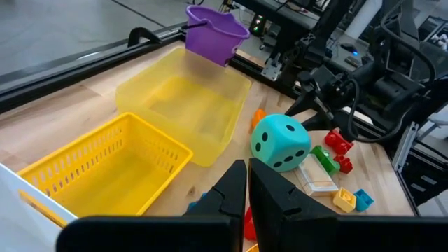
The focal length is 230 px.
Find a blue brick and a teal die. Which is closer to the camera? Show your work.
Blue brick: at (365, 200), depth ≈ 42.9 cm
Teal die: at (281, 140), depth ≈ 37.2 cm
Comparison: 37.2 < 42.9
Answer: teal die
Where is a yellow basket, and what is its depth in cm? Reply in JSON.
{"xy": [105, 176], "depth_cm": 29.8}
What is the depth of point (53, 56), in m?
1.895
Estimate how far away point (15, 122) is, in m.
0.308
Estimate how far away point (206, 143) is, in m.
0.334
